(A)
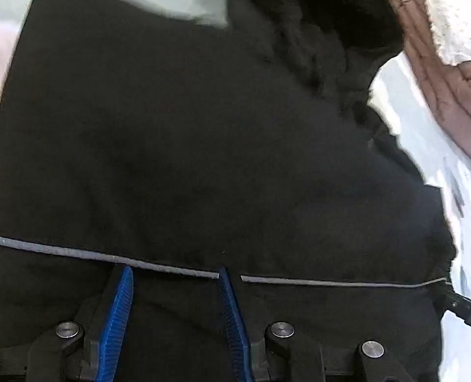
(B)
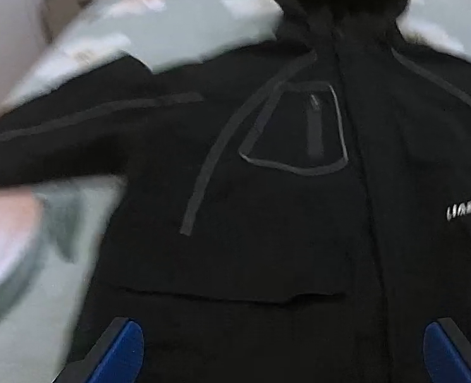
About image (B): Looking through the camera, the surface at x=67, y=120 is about 483 millimetres away.
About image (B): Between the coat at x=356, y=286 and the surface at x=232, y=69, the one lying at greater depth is the surface at x=232, y=69.
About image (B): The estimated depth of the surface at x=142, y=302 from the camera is 300 millimetres.
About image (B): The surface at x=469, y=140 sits 383 millimetres from the camera.
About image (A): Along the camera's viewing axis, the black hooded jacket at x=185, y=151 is 147 millimetres out.
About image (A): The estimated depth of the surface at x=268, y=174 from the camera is 173 millimetres.
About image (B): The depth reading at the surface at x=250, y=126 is 442 millimetres.
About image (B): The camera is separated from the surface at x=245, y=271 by 312 millimetres.
